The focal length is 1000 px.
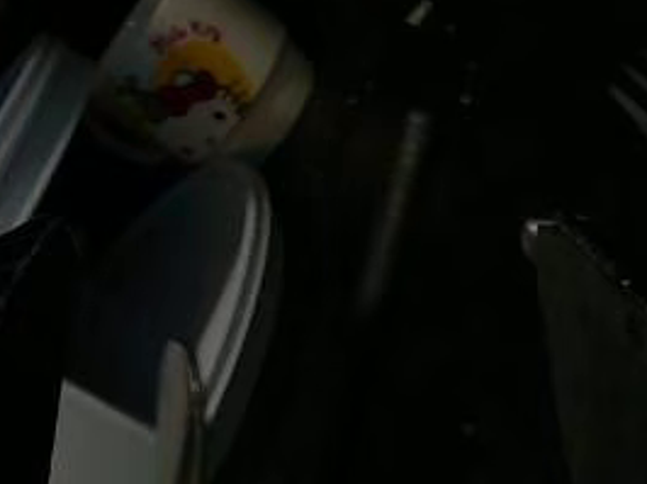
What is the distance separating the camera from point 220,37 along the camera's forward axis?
429mm

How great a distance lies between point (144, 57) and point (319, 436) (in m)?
0.20

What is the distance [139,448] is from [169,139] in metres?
0.17

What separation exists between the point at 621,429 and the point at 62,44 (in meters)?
0.32

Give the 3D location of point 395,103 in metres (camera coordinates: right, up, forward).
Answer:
(0.026, 0.052, 0.369)

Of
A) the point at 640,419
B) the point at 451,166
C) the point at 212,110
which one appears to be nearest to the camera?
the point at 640,419

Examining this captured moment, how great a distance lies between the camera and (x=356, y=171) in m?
0.37

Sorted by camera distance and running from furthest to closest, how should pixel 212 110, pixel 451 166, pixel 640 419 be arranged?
pixel 212 110
pixel 451 166
pixel 640 419

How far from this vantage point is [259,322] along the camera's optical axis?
1.156ft

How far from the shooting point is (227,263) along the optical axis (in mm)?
366

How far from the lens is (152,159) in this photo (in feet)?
1.55

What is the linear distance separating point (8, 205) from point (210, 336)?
82mm

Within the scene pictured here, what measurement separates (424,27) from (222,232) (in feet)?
0.37

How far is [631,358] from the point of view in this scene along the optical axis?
0.290 feet

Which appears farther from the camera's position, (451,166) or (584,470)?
(451,166)

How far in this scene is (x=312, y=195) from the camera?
38.9cm

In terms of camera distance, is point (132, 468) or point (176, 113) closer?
point (132, 468)

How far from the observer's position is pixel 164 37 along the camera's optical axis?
0.42m

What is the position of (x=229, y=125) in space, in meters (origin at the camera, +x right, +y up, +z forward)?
(-0.042, 0.053, 0.440)

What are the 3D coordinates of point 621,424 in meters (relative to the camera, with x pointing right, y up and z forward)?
(0.025, -0.015, 0.090)

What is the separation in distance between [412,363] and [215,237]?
13.7 centimetres

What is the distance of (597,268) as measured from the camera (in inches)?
3.83

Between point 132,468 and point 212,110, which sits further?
point 212,110
